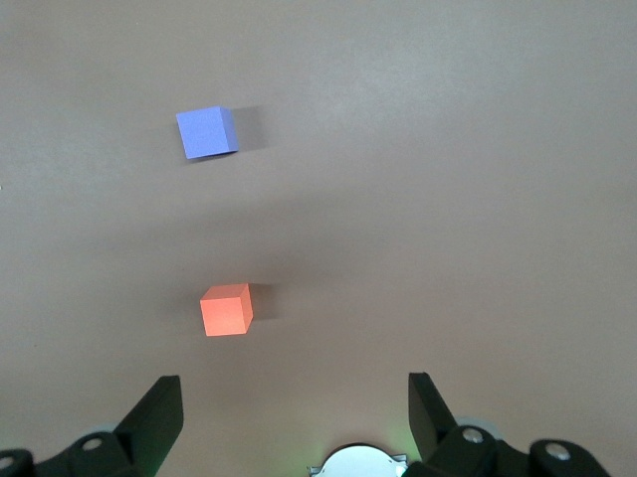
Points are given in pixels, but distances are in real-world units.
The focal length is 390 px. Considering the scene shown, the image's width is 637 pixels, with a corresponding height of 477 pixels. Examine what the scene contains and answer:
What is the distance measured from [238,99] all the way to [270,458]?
63.7 cm

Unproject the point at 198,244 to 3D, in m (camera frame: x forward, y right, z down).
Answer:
(0.613, -0.195, 0.008)

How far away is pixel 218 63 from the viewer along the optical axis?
0.54m

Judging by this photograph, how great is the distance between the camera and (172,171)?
584 mm

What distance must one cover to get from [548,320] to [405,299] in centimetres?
24.3

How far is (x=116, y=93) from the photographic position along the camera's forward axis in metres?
0.56

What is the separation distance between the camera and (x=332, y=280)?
62.5 cm

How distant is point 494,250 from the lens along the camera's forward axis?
606mm

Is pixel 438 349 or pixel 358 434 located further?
pixel 358 434

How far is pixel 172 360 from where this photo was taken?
2.195 ft

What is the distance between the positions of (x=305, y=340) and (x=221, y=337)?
143 millimetres

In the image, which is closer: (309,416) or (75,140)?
(75,140)

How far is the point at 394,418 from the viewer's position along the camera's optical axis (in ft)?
2.27

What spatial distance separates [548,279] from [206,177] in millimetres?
565

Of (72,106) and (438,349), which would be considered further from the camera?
(438,349)

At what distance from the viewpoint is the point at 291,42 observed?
53.4cm

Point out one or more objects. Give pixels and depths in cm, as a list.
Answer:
- purple block [208, 133]: 50.9 cm
- orange block [226, 310]: 57.9 cm

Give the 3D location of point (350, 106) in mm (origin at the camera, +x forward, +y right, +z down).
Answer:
(555, 43, -192)
